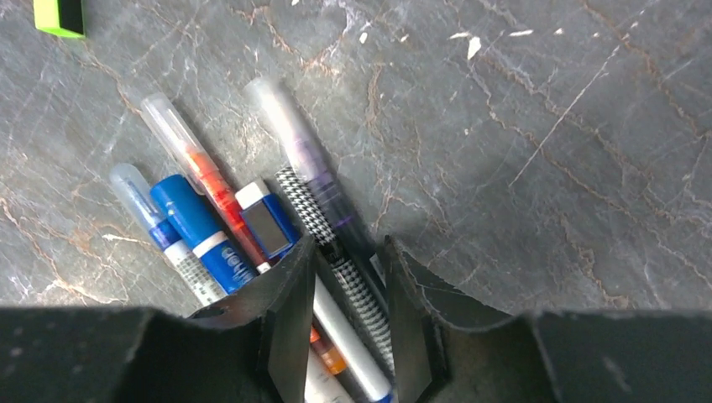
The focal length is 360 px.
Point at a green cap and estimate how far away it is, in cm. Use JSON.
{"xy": [58, 20], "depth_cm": 14.7}
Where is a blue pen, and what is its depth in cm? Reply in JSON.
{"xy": [179, 201], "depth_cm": 15.2}
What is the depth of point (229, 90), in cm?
15.3
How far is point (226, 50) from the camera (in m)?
0.150
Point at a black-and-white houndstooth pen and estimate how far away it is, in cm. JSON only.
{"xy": [362, 300], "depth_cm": 15.6}
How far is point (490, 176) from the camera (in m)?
0.143
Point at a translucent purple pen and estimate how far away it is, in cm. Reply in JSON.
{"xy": [268, 92], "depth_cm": 15.0}
